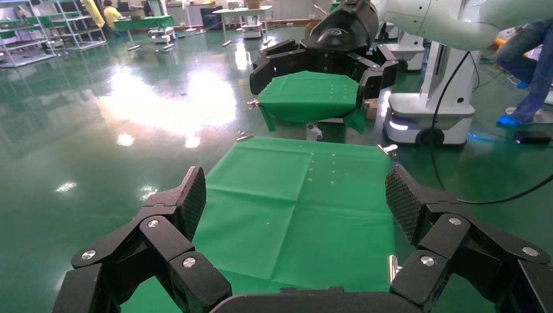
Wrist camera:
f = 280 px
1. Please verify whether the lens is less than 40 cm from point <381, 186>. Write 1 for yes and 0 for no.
0
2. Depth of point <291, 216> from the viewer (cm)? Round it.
81 cm
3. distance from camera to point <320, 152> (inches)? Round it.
43 in
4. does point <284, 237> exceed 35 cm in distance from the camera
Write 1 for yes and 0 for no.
1
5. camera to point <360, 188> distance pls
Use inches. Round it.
36 in
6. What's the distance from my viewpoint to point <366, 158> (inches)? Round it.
42 in
